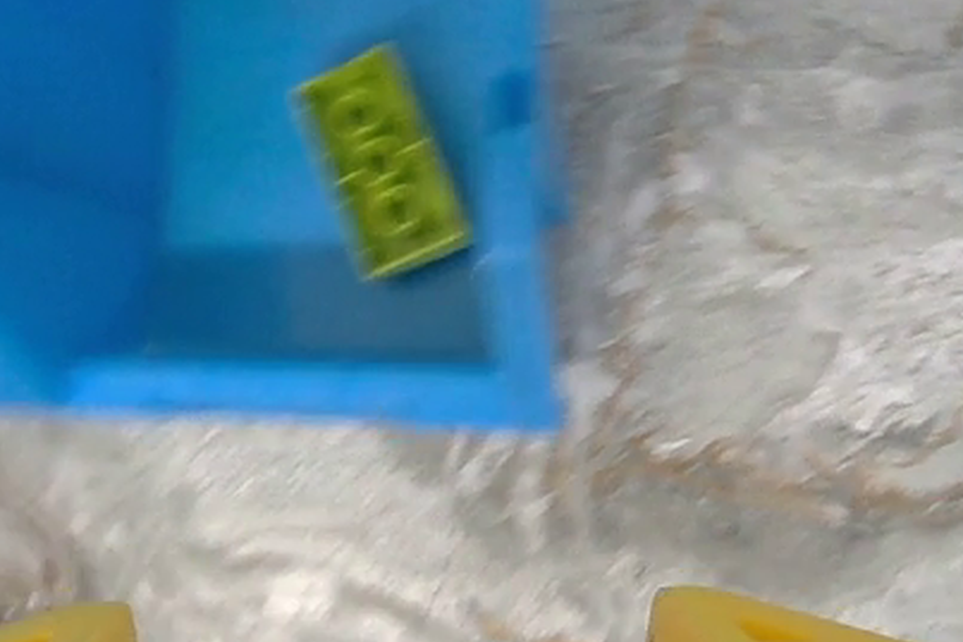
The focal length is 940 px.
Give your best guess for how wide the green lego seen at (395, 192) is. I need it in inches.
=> 1.2 inches
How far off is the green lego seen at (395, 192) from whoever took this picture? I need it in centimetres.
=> 27.5 centimetres
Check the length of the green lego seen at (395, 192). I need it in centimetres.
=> 6.7 centimetres
